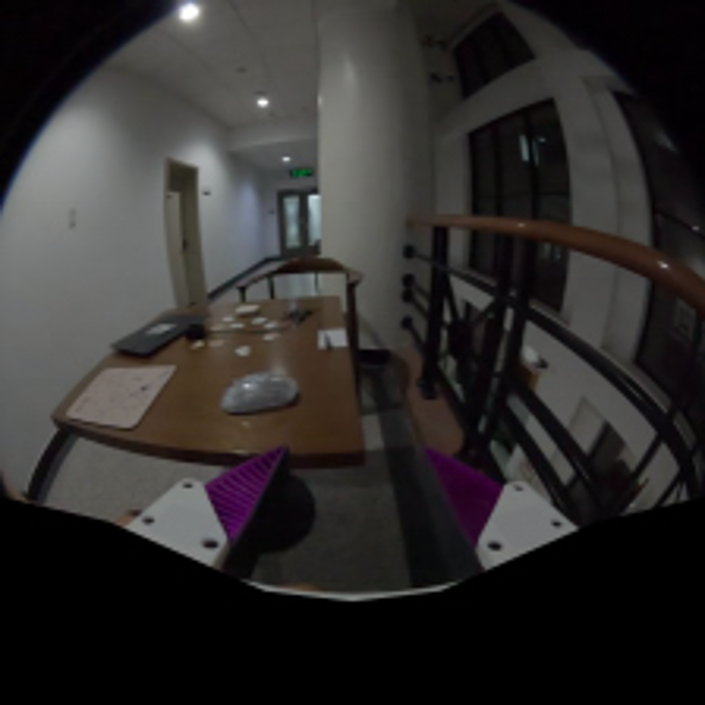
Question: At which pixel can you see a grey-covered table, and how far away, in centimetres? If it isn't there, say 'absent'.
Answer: absent

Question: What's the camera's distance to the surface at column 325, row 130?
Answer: 145.6 cm

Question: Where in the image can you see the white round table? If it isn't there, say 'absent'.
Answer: absent

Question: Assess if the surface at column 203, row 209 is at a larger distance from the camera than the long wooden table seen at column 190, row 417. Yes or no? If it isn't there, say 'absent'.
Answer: yes

